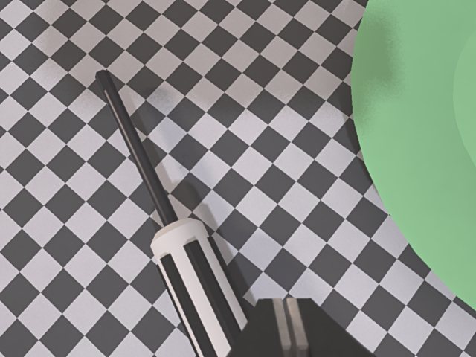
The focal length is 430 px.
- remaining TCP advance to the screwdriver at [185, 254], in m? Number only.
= 0.059
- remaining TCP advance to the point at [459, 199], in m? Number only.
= 0.076
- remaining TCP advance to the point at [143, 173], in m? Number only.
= 0.084
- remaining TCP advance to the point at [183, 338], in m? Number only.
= 0.061
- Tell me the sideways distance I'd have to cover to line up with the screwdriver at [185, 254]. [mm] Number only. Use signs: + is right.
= -27
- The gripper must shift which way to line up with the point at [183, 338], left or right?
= left
